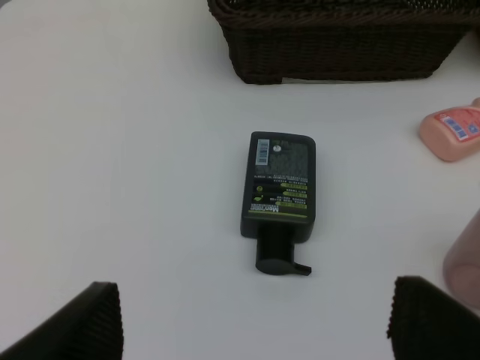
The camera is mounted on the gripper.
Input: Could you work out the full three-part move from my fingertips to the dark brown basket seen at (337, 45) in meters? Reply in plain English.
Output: 0.096 m right, 0.021 m up and 0.389 m forward to reach the dark brown basket seen at (337, 45).
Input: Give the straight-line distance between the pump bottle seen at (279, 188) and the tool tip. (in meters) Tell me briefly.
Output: approx 0.282 m
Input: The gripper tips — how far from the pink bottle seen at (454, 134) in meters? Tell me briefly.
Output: approx 0.387 m
